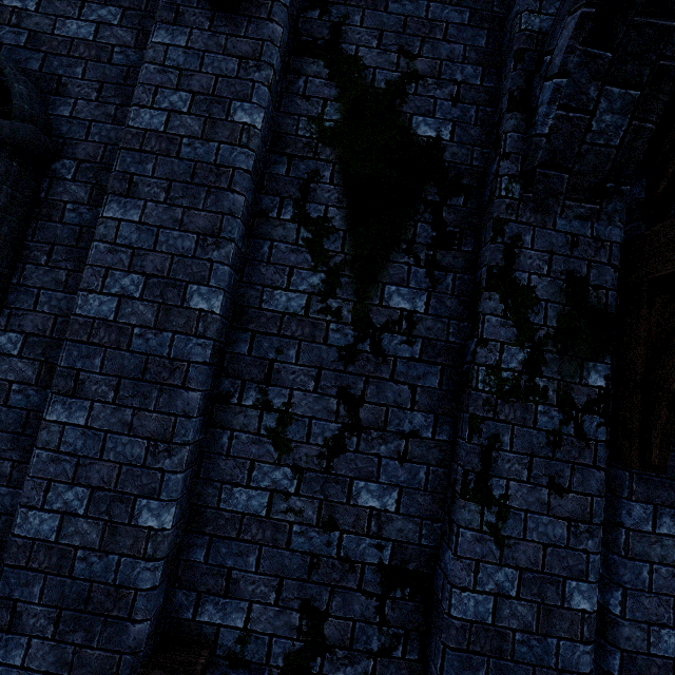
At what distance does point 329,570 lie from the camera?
248 cm

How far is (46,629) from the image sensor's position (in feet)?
7.03

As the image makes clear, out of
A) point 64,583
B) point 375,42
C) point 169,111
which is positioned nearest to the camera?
point 64,583

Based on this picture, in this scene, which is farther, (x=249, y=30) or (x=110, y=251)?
(x=249, y=30)

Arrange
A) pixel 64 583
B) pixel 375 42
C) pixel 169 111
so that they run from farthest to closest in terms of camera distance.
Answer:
1. pixel 375 42
2. pixel 169 111
3. pixel 64 583

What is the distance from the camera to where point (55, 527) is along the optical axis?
2217 millimetres

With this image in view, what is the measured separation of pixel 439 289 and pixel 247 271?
1.58 meters

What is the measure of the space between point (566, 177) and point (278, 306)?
2.40 m

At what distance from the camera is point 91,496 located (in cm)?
225

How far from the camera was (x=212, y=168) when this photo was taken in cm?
255

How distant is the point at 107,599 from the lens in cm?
217

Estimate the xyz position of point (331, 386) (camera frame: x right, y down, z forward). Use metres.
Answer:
(-0.05, 0.39, 2.65)

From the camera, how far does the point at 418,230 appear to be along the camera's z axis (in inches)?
111

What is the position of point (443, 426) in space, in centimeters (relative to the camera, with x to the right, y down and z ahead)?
(82, 69, 262)

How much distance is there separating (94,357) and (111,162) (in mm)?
1696

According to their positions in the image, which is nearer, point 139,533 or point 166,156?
point 139,533

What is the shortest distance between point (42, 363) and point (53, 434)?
0.68 meters

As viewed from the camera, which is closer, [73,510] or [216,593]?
[73,510]

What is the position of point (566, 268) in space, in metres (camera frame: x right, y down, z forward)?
(1.70, -0.51, 2.50)

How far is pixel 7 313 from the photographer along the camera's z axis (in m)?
2.68

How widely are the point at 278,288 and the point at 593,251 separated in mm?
2409

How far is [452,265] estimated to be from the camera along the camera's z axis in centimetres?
279

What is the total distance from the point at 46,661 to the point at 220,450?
1567mm
